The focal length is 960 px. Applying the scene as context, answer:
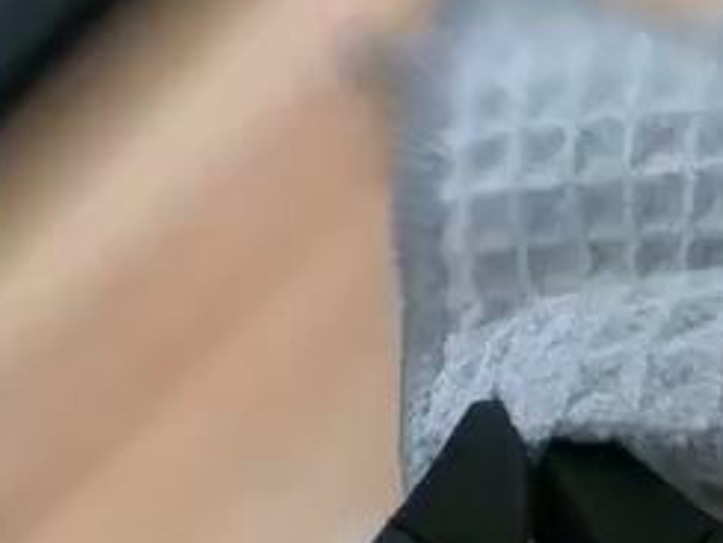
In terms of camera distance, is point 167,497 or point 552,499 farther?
point 167,497

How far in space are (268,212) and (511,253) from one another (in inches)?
2.58

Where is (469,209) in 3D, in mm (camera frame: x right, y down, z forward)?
(15, -8, 127)

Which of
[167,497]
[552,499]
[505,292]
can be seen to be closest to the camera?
[552,499]

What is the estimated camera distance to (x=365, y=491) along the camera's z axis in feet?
0.510

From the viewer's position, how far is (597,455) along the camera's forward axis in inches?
3.47

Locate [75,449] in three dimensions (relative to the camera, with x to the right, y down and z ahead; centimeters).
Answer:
(-5.2, 3.2, 17.8)

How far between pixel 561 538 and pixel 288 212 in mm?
106

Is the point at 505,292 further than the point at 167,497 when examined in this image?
No

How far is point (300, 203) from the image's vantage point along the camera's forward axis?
0.176 meters

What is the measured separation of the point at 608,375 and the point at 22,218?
13.7cm

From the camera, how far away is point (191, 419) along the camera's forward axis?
17.1 centimetres

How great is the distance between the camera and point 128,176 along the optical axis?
19.3cm

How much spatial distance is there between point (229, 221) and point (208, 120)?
22mm

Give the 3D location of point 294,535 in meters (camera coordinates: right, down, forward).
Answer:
(-0.011, 0.043, 0.158)

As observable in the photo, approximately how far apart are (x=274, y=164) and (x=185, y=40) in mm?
37

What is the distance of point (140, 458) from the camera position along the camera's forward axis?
6.80 inches

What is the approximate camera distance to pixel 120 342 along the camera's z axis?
0.182m

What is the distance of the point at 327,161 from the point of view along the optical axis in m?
0.177

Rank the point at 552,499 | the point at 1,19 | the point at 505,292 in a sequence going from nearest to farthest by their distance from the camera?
1. the point at 552,499
2. the point at 505,292
3. the point at 1,19

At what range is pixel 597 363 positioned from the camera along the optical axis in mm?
106

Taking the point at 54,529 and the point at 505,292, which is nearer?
the point at 505,292

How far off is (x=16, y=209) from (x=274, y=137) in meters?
0.058
